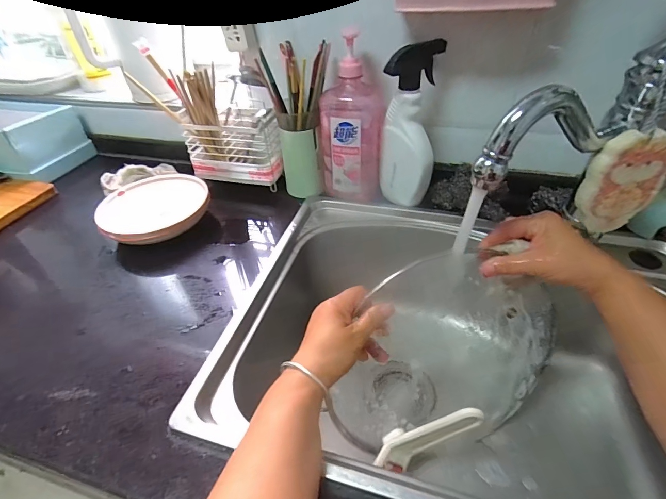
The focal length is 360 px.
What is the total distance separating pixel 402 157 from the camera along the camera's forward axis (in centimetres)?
55.1

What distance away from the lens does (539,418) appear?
52.3 centimetres

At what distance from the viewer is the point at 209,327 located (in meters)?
0.446

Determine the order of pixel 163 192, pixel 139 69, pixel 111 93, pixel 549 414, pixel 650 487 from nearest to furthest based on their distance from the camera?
pixel 650 487
pixel 549 414
pixel 163 192
pixel 139 69
pixel 111 93

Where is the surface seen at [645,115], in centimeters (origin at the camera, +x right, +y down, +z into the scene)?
(30.6, -13.1, 34.9)

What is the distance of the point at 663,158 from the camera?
353 millimetres

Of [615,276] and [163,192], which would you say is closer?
[615,276]

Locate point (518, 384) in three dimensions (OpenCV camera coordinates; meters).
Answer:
(0.247, 0.181, 0.477)

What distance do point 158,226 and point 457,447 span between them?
0.554 metres

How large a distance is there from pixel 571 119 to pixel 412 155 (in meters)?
0.243

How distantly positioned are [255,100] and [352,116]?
0.681ft

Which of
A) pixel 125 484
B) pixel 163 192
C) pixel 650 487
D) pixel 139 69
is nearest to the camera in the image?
pixel 125 484

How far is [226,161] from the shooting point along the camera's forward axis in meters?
0.632

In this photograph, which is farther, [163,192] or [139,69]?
[139,69]

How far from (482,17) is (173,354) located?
1.916ft

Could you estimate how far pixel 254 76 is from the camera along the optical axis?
0.523 metres

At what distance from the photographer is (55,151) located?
2.365ft

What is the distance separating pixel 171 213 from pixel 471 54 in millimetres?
511

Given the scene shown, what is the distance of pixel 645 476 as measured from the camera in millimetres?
436

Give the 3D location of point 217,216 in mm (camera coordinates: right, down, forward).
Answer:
(-223, -64, 691)

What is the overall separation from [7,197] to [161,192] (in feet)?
1.049

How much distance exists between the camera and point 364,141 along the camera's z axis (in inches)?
21.67
